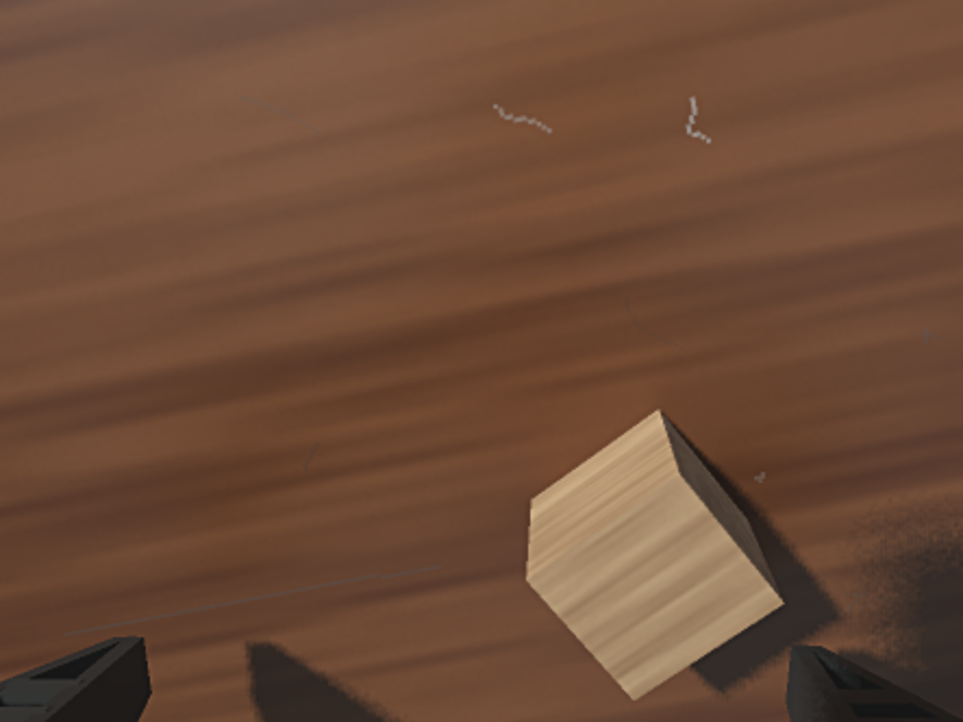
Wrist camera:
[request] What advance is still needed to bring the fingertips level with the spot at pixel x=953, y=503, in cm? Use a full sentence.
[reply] Measured along the approach axis, the fingertips are short of the spot at pixel x=953, y=503 by 1.3 cm.
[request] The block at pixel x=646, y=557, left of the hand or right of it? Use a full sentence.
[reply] With respect to the fingers, the block at pixel x=646, y=557 is located on the right.
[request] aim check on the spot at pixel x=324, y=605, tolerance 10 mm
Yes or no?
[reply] no
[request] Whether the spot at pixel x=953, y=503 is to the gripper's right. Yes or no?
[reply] yes
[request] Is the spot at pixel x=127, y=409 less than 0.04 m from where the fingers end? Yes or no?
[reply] no
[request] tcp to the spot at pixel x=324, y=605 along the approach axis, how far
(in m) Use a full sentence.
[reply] To be level with the spot at pixel x=324, y=605, the gripper must still advance 0.013 m.
